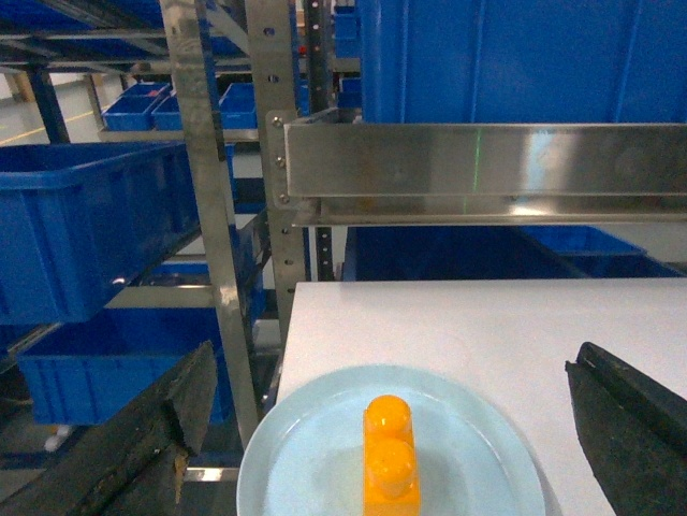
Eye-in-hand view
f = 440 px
The yellow block located at <392, 473> sits 226 millimeters from the camera.
The z-distance from the camera to the spot at <576, 105> is 396 millimeters.
The spot at <553, 323> appears at a camera distance of 427 millimeters.
